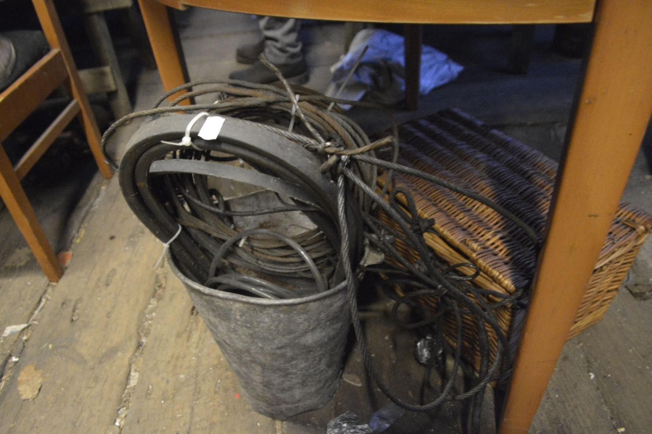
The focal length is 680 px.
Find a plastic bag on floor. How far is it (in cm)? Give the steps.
Pixel: (387, 68)
Edges: (331, 70), (463, 66)
Span in the image = sqrt((463 - 331)^2 + (70 - 66)^2) = 132 px
True span ≈ 39.8 cm
Depth = focal length * true span / span in the image = 680 * 39.8 / 132 = 205.0 cm
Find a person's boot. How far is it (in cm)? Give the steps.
Pixel: (269, 76)
Edges: (229, 74), (307, 72)
Span in the image = sqrt((307 - 229)^2 + (74 - 72)^2) = 78 px
True span ≈ 25.6 cm
Depth = focal length * true span / span in the image = 680 * 25.6 / 78 = 223.2 cm
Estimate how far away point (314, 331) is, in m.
1.04
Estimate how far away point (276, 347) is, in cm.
104.5
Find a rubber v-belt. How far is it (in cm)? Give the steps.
Pixel: (242, 147)
Edges: (121, 167), (351, 196)
Span in the image = sqrt((351 - 121)^2 + (196 - 167)^2) = 232 px
True span ≈ 30.5 cm
Depth = focal length * true span / span in the image = 680 * 30.5 / 232 = 89.4 cm
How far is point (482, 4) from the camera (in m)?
0.76
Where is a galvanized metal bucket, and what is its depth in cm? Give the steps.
Pixel: (278, 344)
Edges: (167, 261), (338, 380)
Span in the image = sqrt((338 - 167)^2 + (380 - 261)^2) = 208 px
True span ≈ 32.3 cm
Depth = focal length * true span / span in the image = 680 * 32.3 / 208 = 105.6 cm
